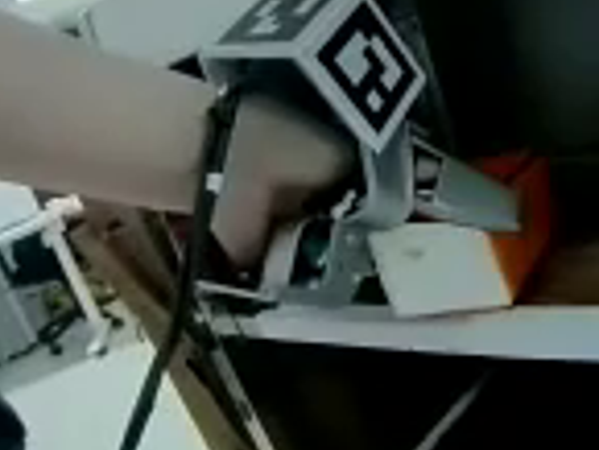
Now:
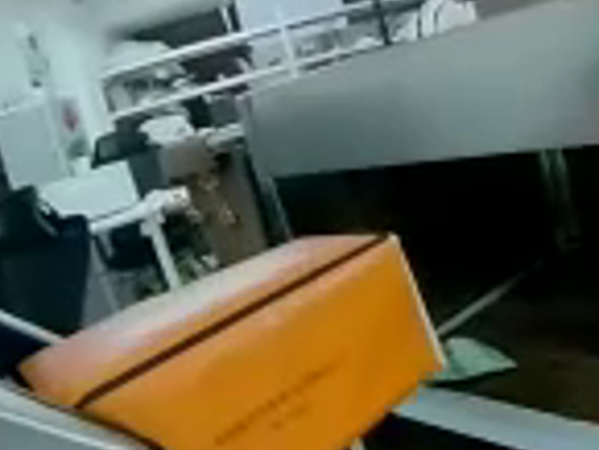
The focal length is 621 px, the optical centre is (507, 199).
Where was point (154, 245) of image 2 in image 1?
[58, 256]
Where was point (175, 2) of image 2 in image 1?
[65, 7]
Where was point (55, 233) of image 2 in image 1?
out of view
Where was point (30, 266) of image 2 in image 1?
out of view
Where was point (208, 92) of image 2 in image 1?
hidden
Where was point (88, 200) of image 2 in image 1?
out of view
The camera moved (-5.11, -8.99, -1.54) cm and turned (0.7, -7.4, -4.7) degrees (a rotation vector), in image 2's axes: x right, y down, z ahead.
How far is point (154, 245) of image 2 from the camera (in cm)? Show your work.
Match in image 1: (58, 256)
Lens distortion: too large to triangulate
Depth by eye: about 307.8 cm
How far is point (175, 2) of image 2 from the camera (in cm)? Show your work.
Match in image 1: (65, 7)
Lens distortion: too large to triangulate
Depth by eye: about 471.3 cm
